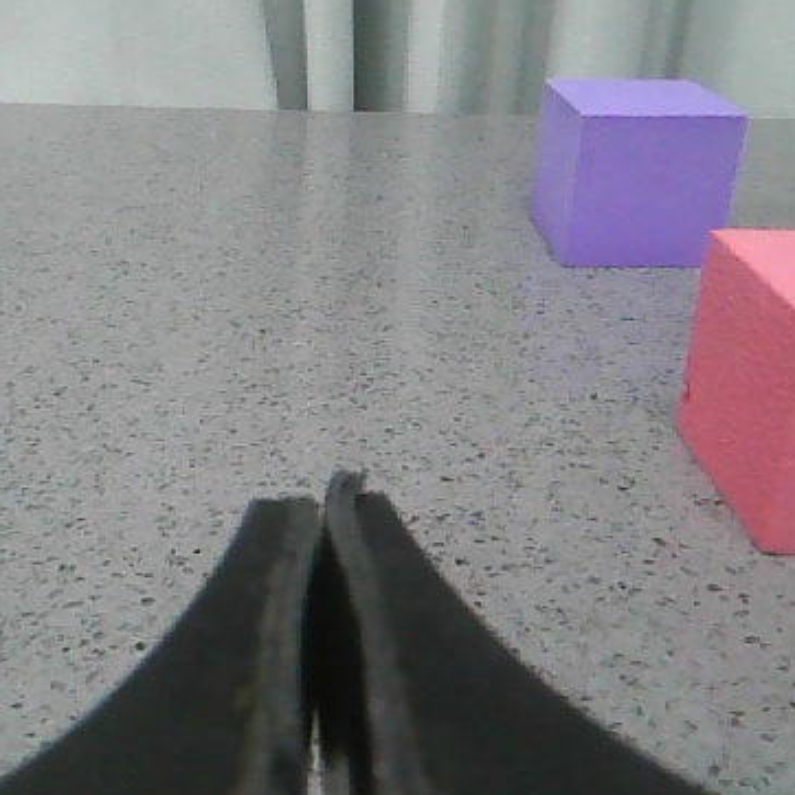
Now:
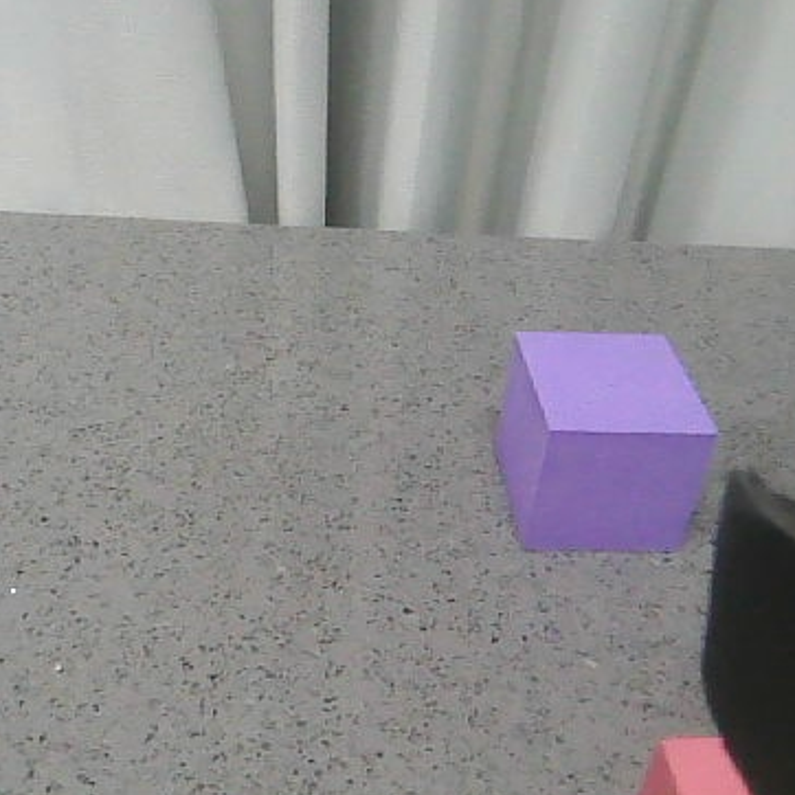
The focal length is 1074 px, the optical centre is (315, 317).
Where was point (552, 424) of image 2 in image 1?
[585, 112]
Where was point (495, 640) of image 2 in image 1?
[540, 312]
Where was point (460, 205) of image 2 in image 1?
[482, 106]
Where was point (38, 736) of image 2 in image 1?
[89, 361]
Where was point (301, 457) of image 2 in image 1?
[340, 223]
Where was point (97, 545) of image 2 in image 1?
[143, 265]
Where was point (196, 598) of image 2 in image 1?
[242, 292]
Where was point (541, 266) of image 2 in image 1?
hidden
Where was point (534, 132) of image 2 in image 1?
[550, 22]
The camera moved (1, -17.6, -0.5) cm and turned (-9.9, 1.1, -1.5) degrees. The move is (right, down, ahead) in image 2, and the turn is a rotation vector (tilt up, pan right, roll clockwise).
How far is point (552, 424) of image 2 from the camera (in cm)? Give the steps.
Same point in image 1: (585, 112)
Lens distortion: small
With the camera's turn undone = (585, 112) rotated by (9.9, -1.1, 1.5) degrees = (584, -80)
Shift in y = -80 - 424 = -504 px
Pixels from centre = -80 - 317 = -397 px
Depth = (focal length × move down - pixels from centre × move ahead) / shift = (1074 × (-17.6) - (-397) × (-0.5)) / (-504) = (-18902.4 - 198.5) / (-504) = -19100.9 / (-504) = 37.9 cm
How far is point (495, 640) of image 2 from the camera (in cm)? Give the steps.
Same point in image 1: (540, 312)
Lens distortion: small
With the camera's turn undone = (540, 312) rotated by (9.9, -1.1, 1.5) degrees = (524, 131)
Shift in y = 131 - 640 = -509 px
Pixels from centre = 131 - 317 = -186 px
Depth = (focal length × move down - pixels from centre × move ahead) / shift = (1074 × (-17.6) - (-186) × (-0.5)) / (-509) = (-18902.4 - 93) / (-509) = -18995.4 / (-509) = 37.3 cm
